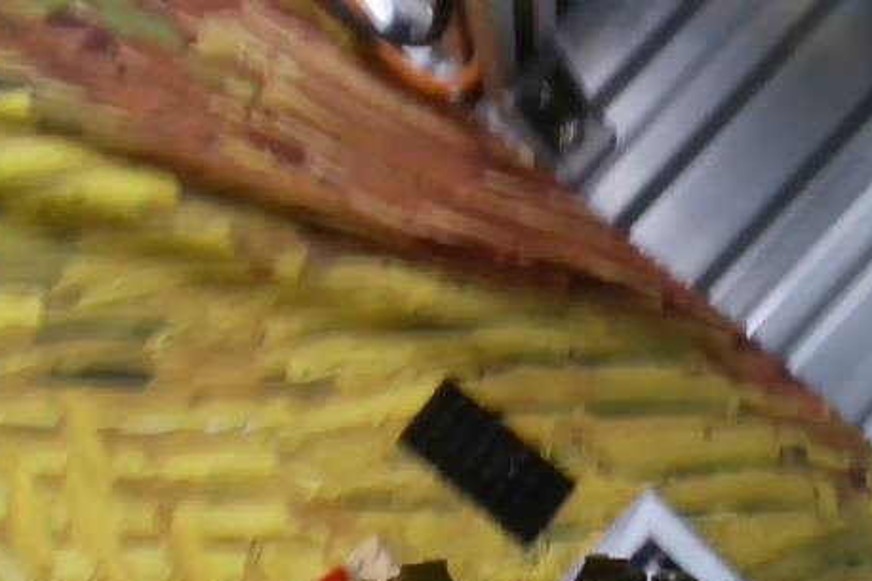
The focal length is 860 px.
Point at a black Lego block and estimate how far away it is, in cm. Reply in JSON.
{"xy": [457, 437], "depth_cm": 32.8}
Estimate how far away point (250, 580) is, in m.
0.324
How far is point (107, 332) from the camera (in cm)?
33.2
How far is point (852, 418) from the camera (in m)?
0.329
